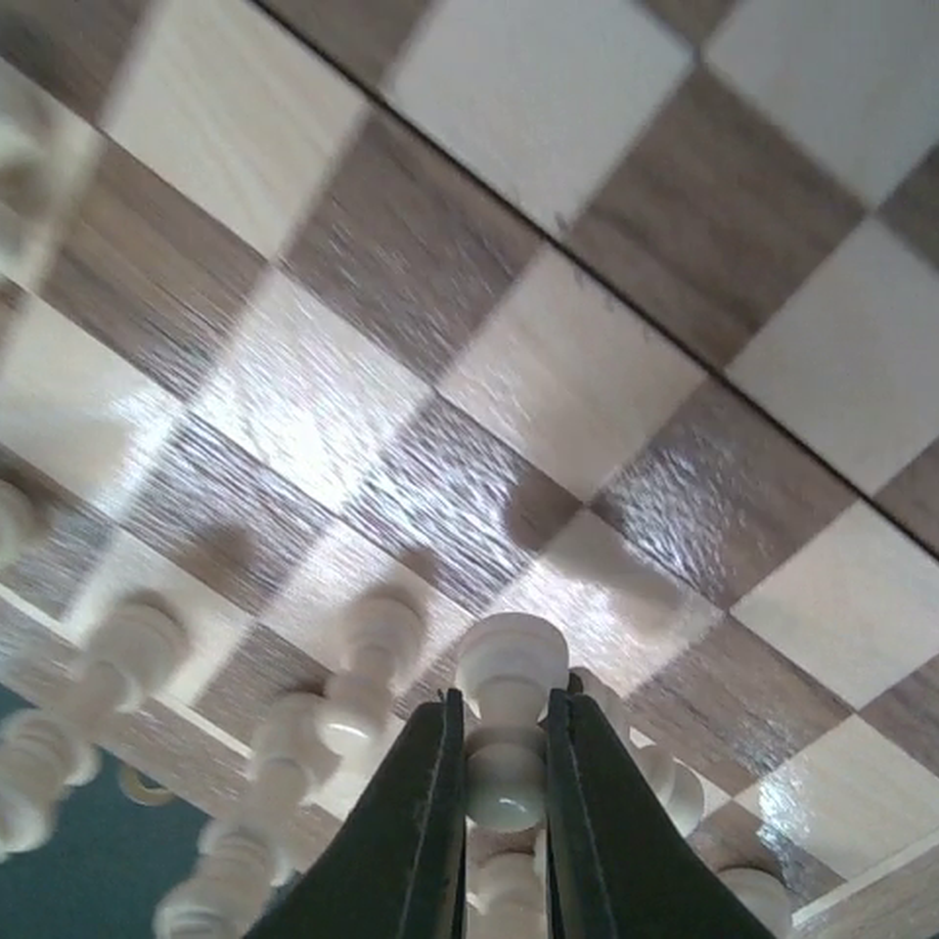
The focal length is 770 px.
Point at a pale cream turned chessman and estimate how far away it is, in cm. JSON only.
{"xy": [0, 801], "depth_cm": 10.8}
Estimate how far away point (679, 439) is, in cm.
11.6
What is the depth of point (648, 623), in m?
0.131
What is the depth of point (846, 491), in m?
0.116
